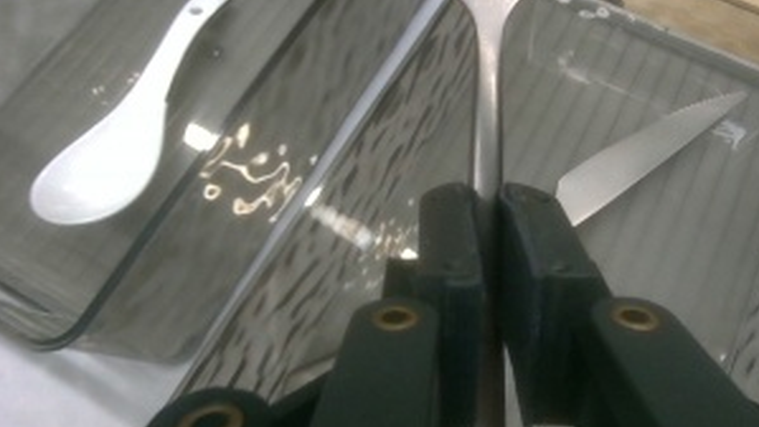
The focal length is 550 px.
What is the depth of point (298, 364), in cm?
21.1
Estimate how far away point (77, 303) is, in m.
0.22
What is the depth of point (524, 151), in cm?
24.8
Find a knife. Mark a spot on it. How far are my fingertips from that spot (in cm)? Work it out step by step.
Where the fingertips would meet: at (479, 223), depth ≈ 11.2 cm
Knife: at (646, 156), depth ≈ 24.3 cm
Forward = object depth − fingertip depth = 24.3 − 11.2 = 13.1 cm
Right of the fingertips ≈ 8.4 cm
Down from the fingertips ≈ -2.2 cm
Distance = √(forward² + right² + down²) = √(13.1² + 8.4² + (-2.2)²) = 15.7 cm
